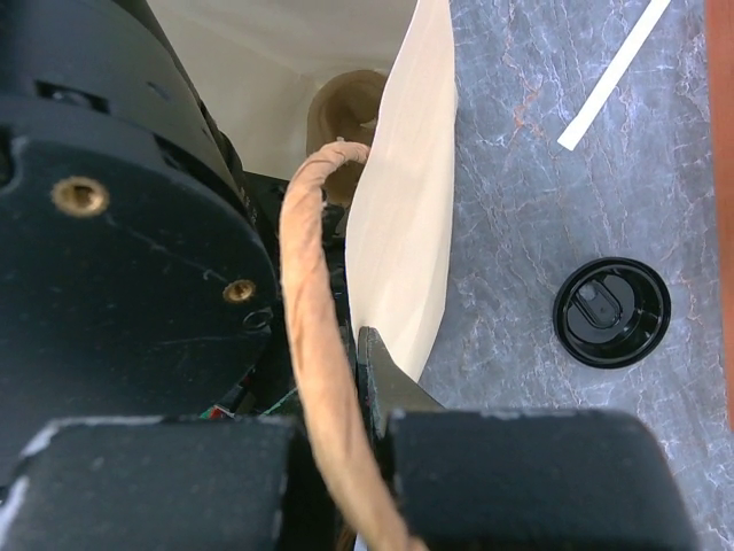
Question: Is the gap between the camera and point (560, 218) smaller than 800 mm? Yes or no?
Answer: Yes

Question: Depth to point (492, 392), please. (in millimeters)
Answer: Estimated at 383 mm.

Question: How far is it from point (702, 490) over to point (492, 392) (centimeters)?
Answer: ~19.8 cm

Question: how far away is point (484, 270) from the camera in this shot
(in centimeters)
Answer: The camera is 37.3 cm from point (484, 270).

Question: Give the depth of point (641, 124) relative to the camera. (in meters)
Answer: I'd say 0.352 m.

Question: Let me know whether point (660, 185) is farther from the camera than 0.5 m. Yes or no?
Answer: No

